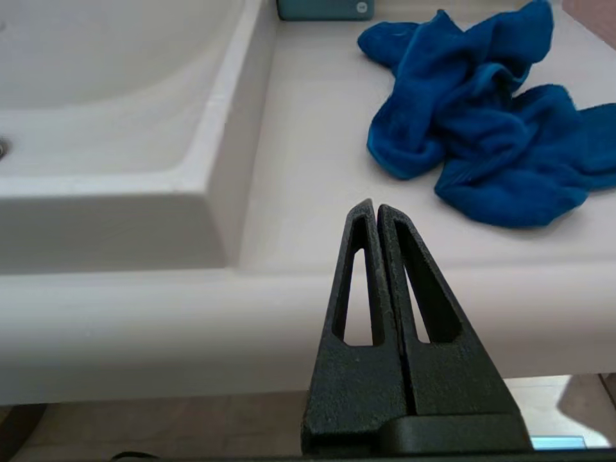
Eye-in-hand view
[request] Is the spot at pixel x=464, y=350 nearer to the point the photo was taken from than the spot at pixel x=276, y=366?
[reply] yep
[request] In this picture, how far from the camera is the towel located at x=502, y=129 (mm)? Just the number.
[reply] 249
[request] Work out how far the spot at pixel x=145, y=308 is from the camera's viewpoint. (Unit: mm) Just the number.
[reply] 215
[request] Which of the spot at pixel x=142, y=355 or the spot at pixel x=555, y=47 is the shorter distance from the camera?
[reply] spot at pixel x=142, y=355
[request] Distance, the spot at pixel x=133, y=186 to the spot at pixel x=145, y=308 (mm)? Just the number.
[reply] 62
